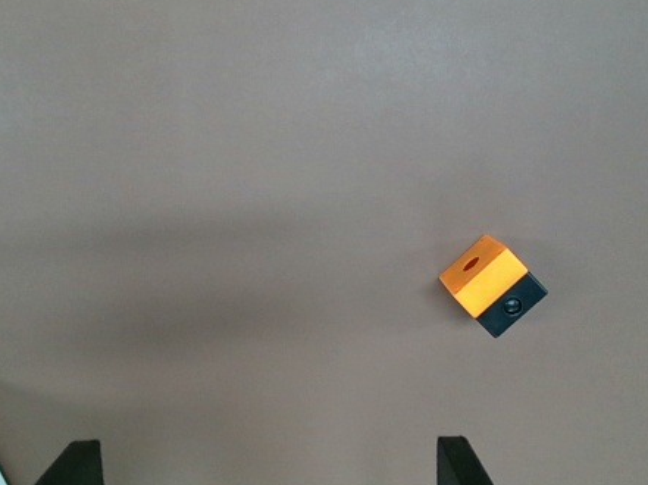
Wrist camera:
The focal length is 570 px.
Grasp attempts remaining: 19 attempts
<question>Depth estimate for the spot at pixel [81, 410], please. Use centimeters.</question>
<answer>Estimated at 67.2 cm.</answer>
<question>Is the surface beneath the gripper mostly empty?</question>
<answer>Yes, it is mostly empty.</answer>
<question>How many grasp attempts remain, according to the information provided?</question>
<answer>There are 19 grasp attempts remaining.</answer>
<question>How far does the orange cube located at [491, 282] sit from the spot at pixel [2, 234], in centimeters?</question>
<answer>My estimate is 53.3 cm.</answer>
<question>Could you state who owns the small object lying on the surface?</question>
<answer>The photograph does not show who owns the object, so I cannot tell.</answer>
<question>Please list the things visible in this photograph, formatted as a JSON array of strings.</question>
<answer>["orange and black block", "plain grey surface", "two dark gripper fingertips"]</answer>
